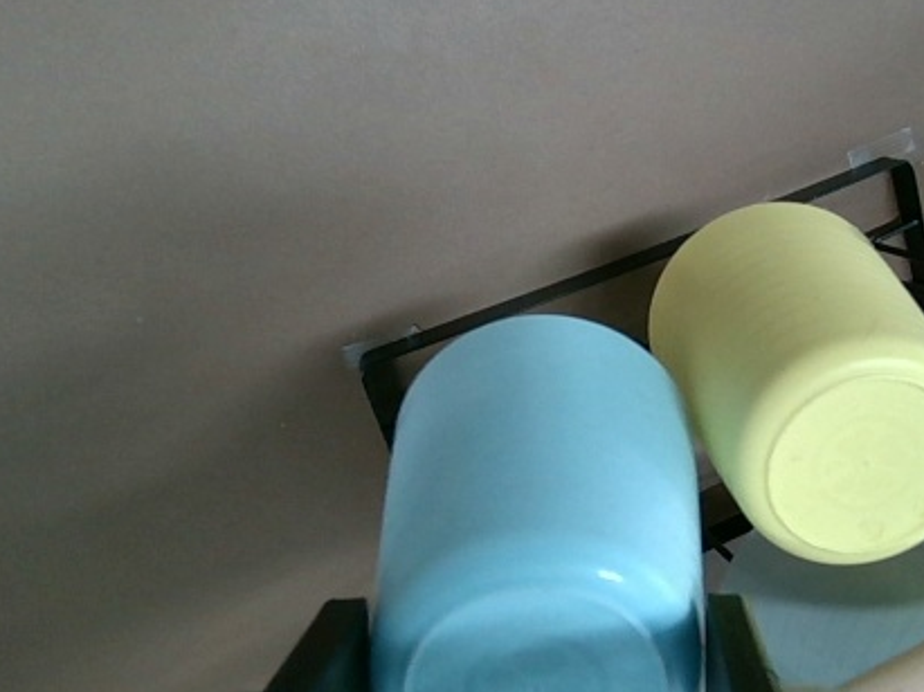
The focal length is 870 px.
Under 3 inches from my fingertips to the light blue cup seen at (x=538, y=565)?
yes
